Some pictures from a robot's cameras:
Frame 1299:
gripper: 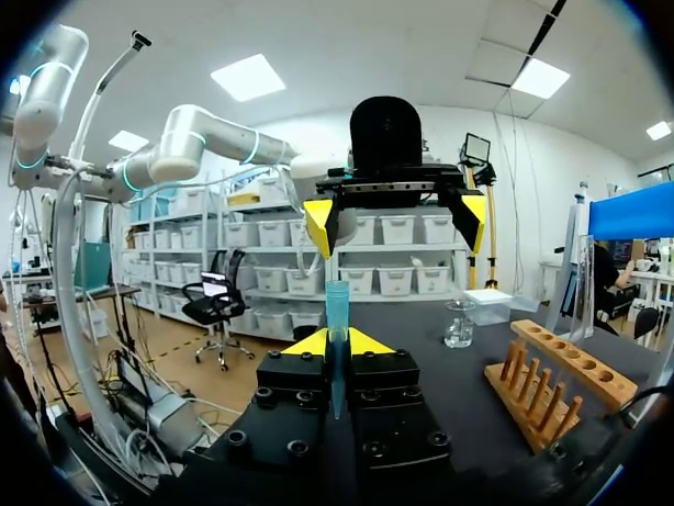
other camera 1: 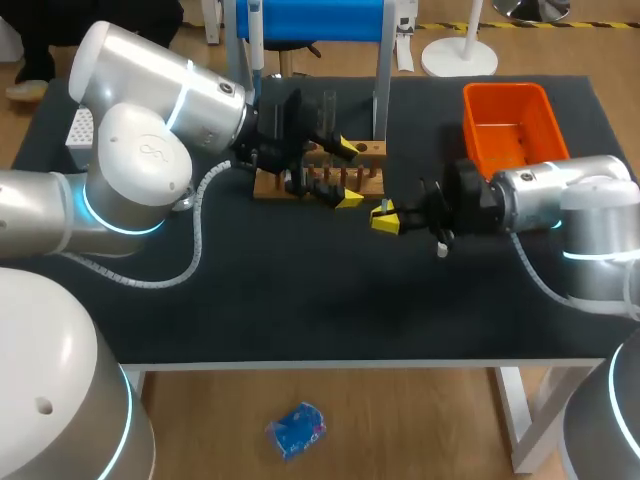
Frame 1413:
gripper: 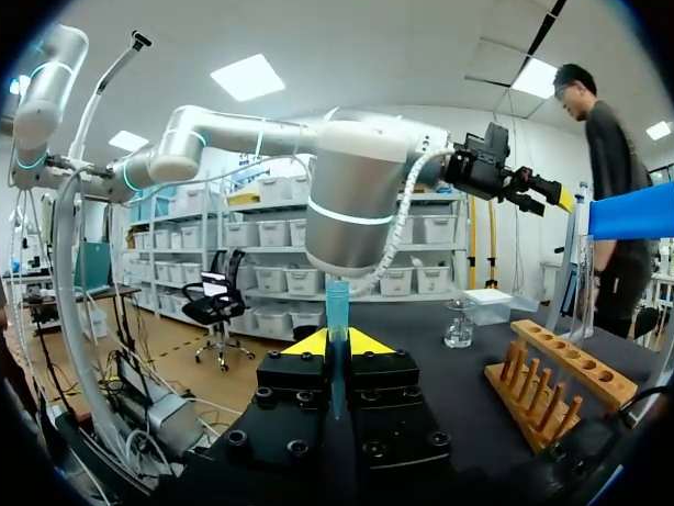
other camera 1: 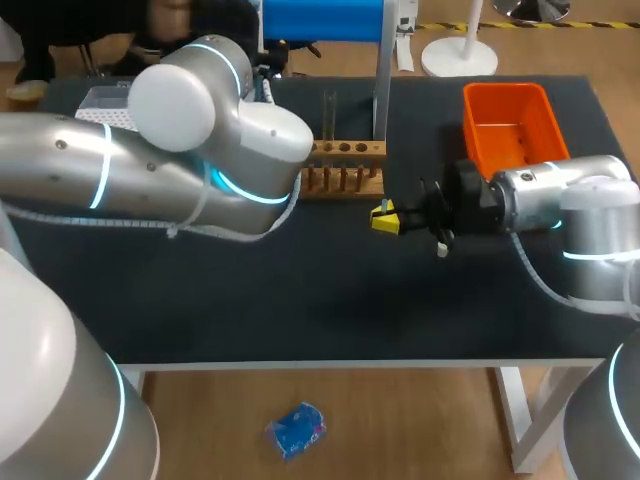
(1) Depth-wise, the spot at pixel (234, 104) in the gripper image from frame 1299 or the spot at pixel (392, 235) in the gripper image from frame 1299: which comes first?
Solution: The spot at pixel (392, 235) in the gripper image from frame 1299.
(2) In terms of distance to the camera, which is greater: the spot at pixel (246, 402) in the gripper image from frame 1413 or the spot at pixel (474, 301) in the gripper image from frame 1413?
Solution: The spot at pixel (246, 402) in the gripper image from frame 1413.
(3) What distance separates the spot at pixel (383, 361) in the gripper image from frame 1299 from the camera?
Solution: 0.08 m.
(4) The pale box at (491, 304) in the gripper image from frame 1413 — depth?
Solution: 0.46 m.
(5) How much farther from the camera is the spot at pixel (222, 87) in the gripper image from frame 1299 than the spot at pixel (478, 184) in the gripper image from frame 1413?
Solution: 1.52 m.
